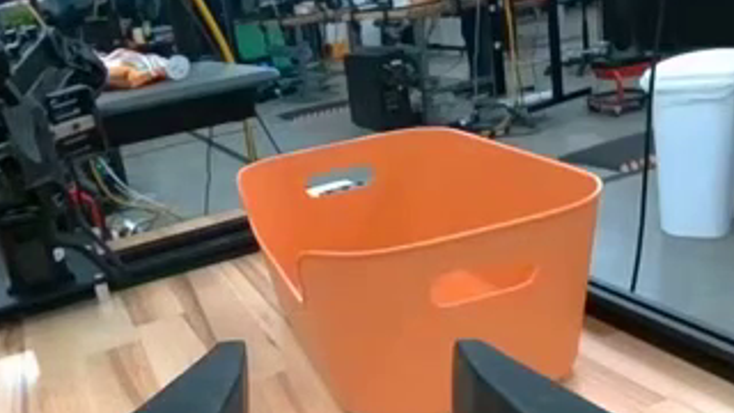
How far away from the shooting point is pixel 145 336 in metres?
0.61

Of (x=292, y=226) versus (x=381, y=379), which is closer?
(x=381, y=379)

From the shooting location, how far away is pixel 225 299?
0.66m

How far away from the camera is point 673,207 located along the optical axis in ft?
9.43

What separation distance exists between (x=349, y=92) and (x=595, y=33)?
162.2 cm

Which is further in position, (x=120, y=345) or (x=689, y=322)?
(x=120, y=345)

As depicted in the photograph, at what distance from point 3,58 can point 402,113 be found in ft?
15.57

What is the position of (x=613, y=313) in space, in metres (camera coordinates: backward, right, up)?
(-0.544, 0.173, -0.076)

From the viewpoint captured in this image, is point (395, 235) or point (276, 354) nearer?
point (276, 354)

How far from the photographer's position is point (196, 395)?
83mm

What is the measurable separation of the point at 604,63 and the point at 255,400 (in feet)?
14.70

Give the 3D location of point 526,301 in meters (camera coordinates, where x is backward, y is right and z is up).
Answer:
(-0.412, 0.085, -0.052)

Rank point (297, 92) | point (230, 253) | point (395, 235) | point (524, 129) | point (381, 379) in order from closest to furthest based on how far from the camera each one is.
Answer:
point (381, 379) → point (395, 235) → point (230, 253) → point (524, 129) → point (297, 92)

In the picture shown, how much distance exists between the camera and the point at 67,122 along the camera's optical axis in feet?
1.86

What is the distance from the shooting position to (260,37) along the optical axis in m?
5.01

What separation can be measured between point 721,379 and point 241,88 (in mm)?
787

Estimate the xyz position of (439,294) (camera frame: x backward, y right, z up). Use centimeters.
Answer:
(-41.5, 3.9, -4.9)

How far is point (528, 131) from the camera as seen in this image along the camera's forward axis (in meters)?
4.53

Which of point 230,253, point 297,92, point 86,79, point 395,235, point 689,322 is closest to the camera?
point 689,322

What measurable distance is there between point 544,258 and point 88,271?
0.48 metres

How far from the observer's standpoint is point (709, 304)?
7.692 ft

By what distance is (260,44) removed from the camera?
5.02 m

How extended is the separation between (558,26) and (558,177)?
179.24 inches
